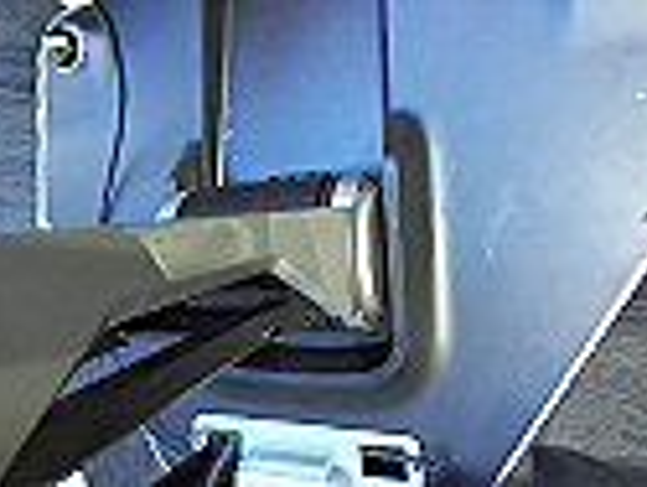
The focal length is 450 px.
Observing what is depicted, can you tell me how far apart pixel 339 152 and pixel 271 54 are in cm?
13.6

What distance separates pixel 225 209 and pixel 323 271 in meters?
0.108

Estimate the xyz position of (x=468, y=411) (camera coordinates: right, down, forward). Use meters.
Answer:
(0.117, 0.136, 0.366)

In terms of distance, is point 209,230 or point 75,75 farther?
point 75,75

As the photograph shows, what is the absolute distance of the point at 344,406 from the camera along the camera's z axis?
39.5 cm

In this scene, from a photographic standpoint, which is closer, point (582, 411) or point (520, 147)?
point (520, 147)

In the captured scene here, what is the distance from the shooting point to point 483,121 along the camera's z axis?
368 mm

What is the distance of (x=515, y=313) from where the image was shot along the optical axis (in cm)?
35.7

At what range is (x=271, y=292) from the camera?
26.5 centimetres

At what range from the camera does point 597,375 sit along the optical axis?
588 mm

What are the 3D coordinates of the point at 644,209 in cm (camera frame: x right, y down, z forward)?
(23.0, -2.4, 33.0)

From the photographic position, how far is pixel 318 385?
0.398m

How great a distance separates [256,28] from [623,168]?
0.372 m

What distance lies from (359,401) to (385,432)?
0.033 meters

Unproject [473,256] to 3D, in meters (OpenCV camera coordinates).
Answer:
(0.121, 0.010, 0.368)

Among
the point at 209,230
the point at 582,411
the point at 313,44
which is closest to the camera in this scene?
the point at 209,230

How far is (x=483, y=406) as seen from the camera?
1.191 feet

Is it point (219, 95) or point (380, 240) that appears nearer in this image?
point (380, 240)

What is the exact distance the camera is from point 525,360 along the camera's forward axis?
1.161ft

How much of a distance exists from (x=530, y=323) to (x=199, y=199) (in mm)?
282

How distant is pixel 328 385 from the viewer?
0.394 m

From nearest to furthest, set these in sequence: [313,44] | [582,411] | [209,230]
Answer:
[209,230] < [313,44] < [582,411]

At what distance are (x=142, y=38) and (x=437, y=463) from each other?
0.514m
